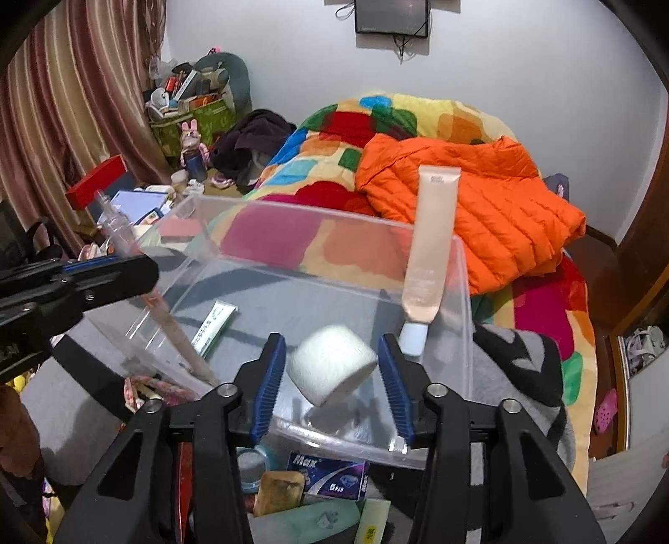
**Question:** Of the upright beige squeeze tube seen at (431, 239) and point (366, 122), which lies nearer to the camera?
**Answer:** upright beige squeeze tube seen at (431, 239)

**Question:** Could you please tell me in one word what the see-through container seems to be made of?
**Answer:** Plastic

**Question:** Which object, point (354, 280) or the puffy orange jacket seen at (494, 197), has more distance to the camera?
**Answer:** puffy orange jacket seen at (494, 197)

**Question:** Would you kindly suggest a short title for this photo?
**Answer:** Robot gripper in a cluttered bedroom

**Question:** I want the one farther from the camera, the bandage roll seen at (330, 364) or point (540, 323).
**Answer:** point (540, 323)

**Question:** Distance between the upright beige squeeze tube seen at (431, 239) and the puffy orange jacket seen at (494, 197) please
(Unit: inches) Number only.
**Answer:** 12

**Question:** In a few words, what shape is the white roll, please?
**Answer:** A short cylinder

